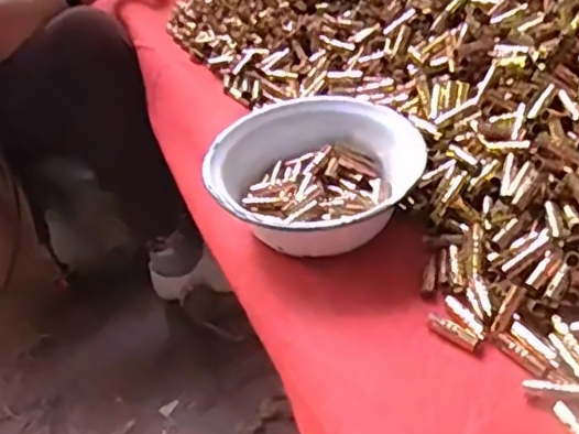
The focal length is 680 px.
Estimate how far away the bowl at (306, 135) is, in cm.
59.2
